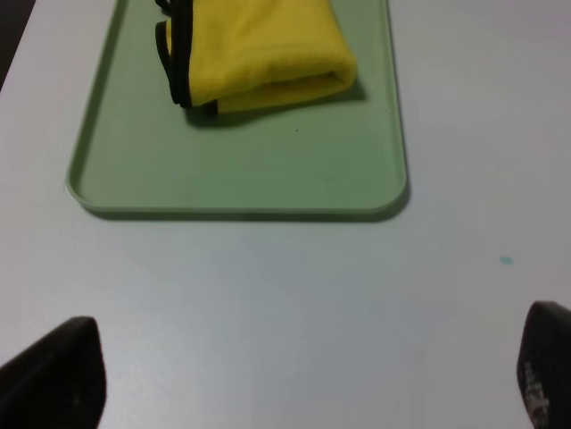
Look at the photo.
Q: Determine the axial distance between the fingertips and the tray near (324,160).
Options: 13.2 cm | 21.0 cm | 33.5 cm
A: 33.5 cm
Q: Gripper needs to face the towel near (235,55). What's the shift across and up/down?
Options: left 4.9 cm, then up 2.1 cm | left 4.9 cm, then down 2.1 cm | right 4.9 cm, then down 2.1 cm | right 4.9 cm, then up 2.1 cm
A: left 4.9 cm, then up 2.1 cm
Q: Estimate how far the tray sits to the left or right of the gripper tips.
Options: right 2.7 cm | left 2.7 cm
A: right 2.7 cm
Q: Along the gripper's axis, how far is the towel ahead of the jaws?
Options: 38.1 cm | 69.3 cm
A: 38.1 cm
